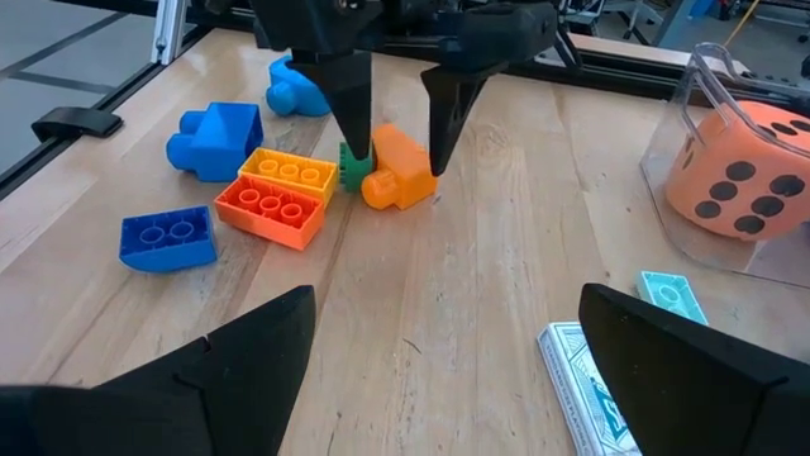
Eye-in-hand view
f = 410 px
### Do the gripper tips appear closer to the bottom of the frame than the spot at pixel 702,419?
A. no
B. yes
A.

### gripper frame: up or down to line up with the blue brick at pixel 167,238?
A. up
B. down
B.

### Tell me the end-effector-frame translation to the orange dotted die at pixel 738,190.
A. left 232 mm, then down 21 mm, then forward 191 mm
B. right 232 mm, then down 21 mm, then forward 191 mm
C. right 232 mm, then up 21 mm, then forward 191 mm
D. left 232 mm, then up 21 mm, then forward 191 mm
B.

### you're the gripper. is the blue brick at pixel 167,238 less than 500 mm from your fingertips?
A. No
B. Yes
B.

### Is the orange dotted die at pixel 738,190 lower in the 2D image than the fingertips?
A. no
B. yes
A.

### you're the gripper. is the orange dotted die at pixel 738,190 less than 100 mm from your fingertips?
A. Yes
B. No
B.

